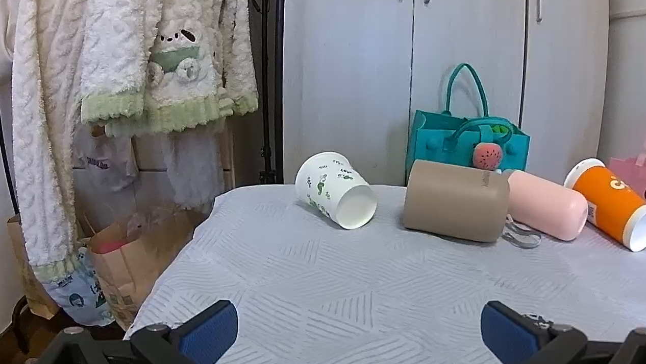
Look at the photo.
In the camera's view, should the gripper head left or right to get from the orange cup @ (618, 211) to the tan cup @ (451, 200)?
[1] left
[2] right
1
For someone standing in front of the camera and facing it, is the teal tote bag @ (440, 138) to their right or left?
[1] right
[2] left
2
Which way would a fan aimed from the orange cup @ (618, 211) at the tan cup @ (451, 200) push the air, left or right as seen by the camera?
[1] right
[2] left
2
